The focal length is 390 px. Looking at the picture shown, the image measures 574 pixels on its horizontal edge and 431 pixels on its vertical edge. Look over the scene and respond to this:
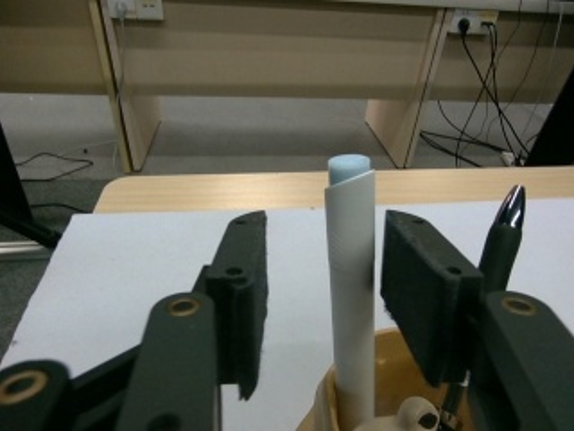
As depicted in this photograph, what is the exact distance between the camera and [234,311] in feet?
0.249

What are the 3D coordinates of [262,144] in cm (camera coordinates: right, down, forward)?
(-12.2, -35.8, 196.8)

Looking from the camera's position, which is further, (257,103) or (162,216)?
(257,103)

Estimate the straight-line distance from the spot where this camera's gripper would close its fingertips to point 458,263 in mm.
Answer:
41

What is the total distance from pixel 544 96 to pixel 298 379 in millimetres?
1862

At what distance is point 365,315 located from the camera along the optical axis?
10.0 centimetres

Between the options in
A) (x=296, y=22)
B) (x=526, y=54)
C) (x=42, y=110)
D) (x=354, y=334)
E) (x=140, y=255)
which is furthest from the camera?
(x=42, y=110)

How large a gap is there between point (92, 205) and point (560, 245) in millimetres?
1563

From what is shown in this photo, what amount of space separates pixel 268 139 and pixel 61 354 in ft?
6.124

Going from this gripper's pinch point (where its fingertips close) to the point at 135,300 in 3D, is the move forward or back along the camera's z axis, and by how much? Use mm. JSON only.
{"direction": "forward", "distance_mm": 140}

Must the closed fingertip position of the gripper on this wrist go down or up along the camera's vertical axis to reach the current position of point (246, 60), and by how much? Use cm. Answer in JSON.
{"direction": "up", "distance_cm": 59.7}

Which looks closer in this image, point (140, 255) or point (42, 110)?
point (140, 255)

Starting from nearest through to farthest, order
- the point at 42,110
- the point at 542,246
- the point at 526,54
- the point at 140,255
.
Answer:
the point at 140,255 → the point at 542,246 → the point at 526,54 → the point at 42,110

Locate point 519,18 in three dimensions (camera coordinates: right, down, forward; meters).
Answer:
(0.862, -0.729, 1.416)

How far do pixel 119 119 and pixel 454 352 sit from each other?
168.0 cm

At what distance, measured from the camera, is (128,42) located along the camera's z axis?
1408 millimetres

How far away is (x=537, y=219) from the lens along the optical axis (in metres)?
0.354

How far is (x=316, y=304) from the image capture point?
0.258 metres

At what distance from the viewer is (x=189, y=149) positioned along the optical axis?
6.162 feet

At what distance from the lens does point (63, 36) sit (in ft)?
4.516

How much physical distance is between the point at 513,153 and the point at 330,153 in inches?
35.06

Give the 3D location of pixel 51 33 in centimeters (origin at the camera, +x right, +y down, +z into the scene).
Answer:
(-83.3, -64.3, 136.9)

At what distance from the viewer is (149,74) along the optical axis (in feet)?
4.875

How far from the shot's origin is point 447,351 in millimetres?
78

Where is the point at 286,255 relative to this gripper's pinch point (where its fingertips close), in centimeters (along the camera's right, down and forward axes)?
(-1.3, 2.4, 18.4)

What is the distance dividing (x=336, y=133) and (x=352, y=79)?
58.3 centimetres
